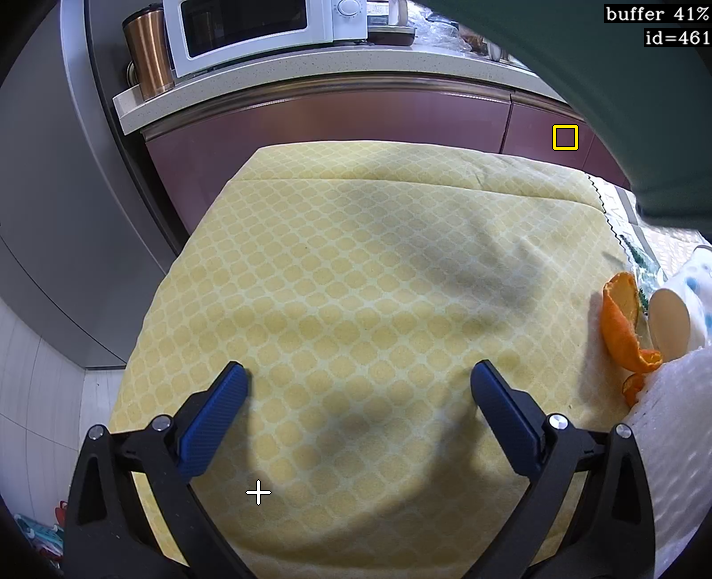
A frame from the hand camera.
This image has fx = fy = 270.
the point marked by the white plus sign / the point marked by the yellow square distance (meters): 0.81
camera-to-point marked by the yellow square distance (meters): 0.46
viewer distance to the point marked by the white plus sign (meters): 0.08
